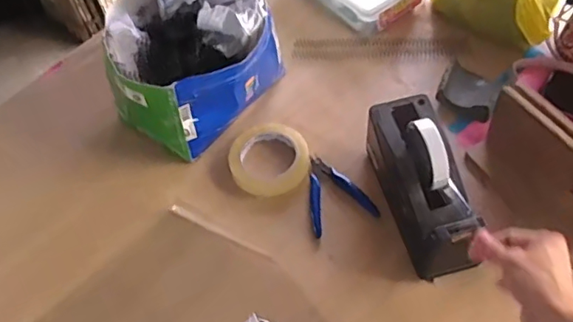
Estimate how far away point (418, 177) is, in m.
0.609
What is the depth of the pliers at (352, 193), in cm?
69.8
